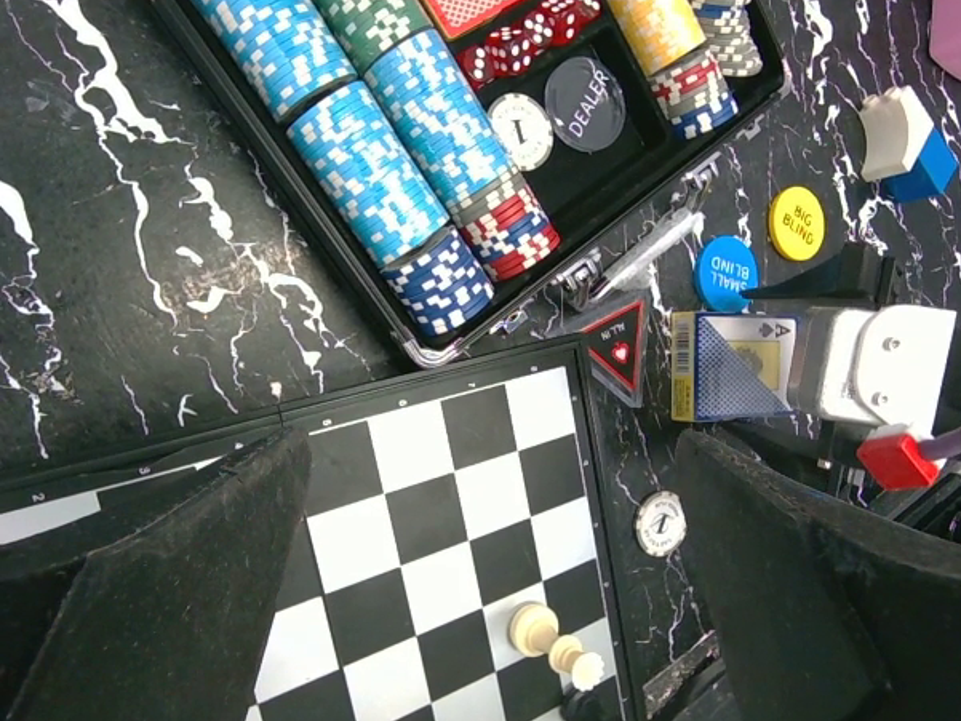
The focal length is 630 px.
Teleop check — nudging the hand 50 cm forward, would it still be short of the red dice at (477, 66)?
No
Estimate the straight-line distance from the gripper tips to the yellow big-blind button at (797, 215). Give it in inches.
14
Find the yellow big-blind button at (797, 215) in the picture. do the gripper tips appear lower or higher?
Lower
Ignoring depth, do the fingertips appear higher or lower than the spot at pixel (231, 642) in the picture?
Higher
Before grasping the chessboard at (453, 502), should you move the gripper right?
No
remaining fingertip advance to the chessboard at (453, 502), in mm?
62
